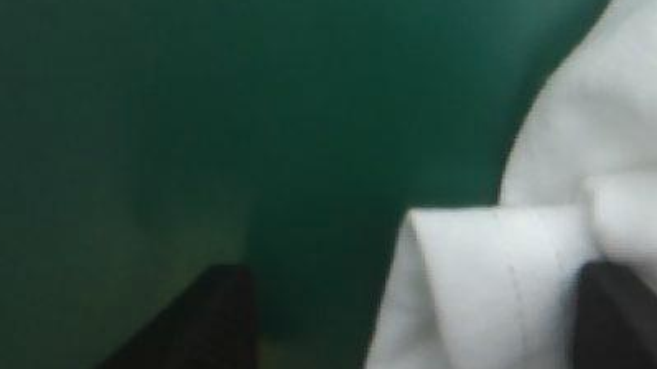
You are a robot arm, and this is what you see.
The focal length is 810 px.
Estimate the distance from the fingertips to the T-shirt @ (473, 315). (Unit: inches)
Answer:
0.3
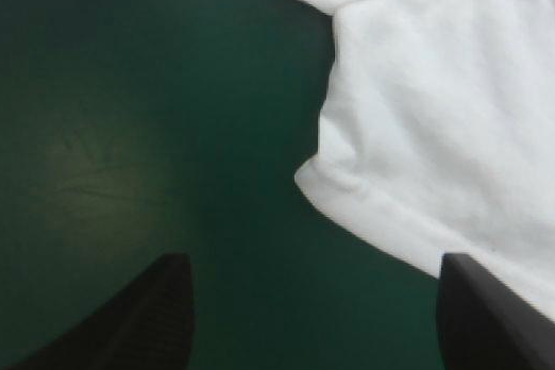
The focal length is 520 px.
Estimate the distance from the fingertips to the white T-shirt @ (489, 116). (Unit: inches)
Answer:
4.3
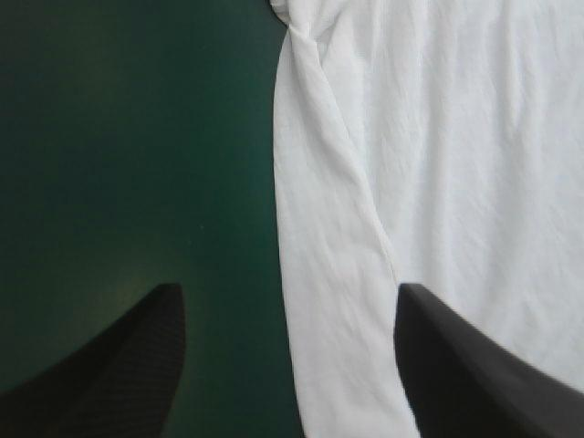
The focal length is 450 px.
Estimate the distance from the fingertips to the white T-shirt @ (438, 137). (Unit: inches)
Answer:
9.2
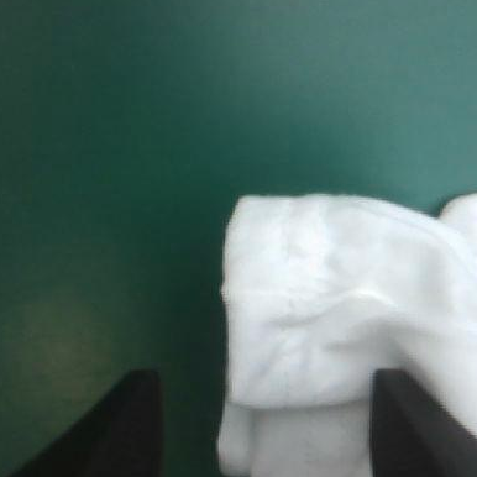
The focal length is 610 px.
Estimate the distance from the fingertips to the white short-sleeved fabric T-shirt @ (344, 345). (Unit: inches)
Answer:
0.8
